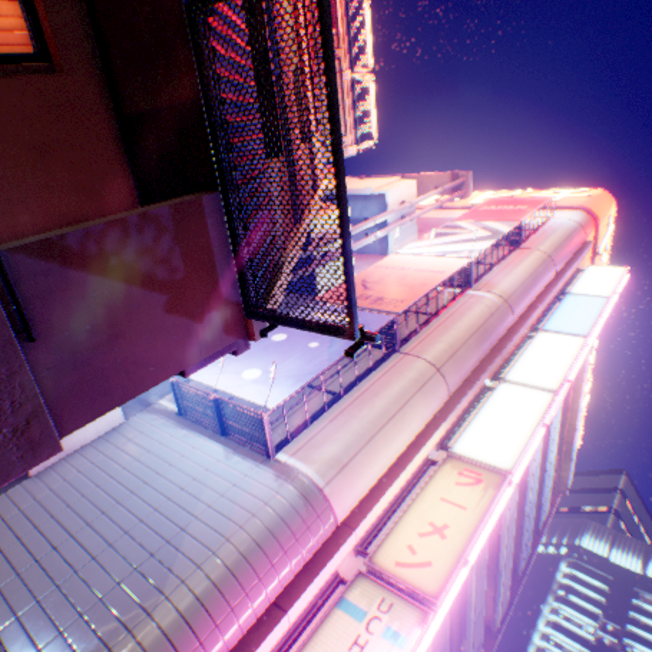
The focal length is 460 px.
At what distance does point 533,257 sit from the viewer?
16814 mm

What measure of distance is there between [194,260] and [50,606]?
5445mm

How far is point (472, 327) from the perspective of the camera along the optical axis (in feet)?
41.0

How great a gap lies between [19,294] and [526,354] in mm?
13761

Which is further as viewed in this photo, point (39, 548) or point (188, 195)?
point (39, 548)

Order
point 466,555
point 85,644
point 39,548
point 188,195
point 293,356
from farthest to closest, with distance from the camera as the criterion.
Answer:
1. point 293,356
2. point 466,555
3. point 39,548
4. point 85,644
5. point 188,195

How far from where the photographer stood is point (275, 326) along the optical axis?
166 inches

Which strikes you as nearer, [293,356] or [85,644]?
[85,644]

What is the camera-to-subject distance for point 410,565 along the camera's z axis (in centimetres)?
789

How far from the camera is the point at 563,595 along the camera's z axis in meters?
60.4

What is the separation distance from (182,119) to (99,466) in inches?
280

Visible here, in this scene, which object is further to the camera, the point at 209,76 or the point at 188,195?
the point at 188,195

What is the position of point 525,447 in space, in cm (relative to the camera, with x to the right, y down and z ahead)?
(427, 266, 1034)

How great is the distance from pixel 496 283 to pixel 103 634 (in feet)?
43.9

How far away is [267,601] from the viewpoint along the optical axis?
647 centimetres

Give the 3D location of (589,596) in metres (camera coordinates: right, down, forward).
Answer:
(32.77, 34.06, 59.98)

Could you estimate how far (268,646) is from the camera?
242 inches

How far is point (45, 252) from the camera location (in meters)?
2.72

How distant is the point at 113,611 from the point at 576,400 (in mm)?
23627

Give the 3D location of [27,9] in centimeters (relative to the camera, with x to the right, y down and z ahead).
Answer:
(-241, -255, 356)

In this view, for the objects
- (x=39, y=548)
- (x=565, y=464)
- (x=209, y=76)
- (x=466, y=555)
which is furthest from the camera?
(x=565, y=464)

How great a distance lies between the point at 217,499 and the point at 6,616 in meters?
3.16

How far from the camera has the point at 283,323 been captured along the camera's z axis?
12.7 feet
